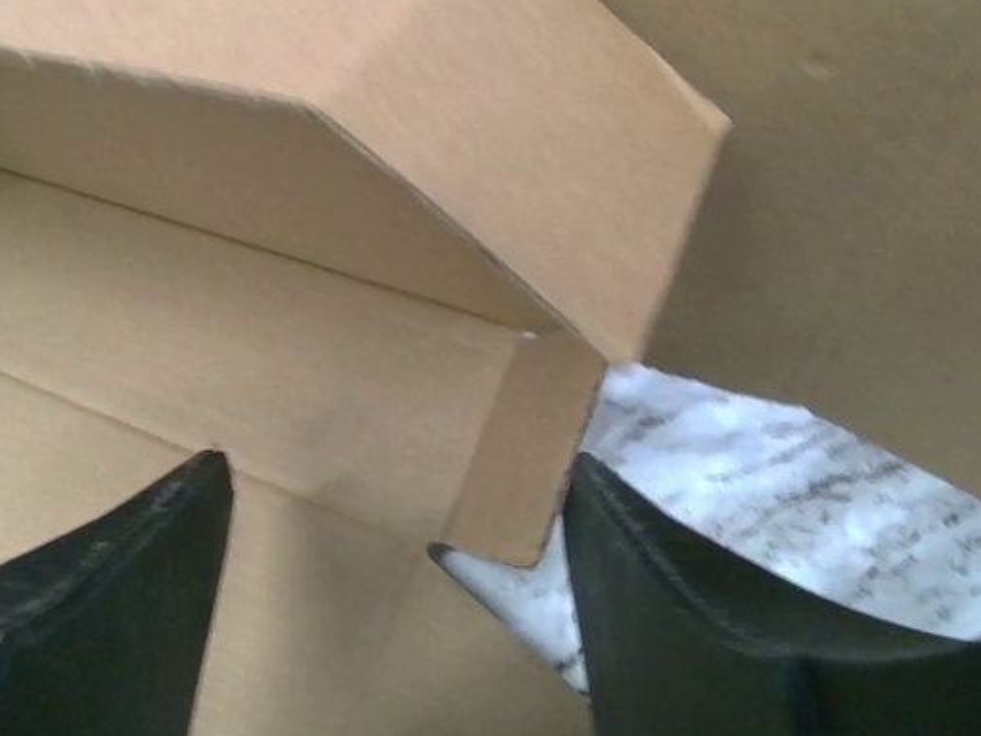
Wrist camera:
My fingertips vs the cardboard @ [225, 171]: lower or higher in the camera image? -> Lower
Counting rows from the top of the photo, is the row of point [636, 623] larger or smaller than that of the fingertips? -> Larger
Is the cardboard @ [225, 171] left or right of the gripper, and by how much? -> Left 3.7cm
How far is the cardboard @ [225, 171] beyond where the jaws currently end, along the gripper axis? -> 6.5cm
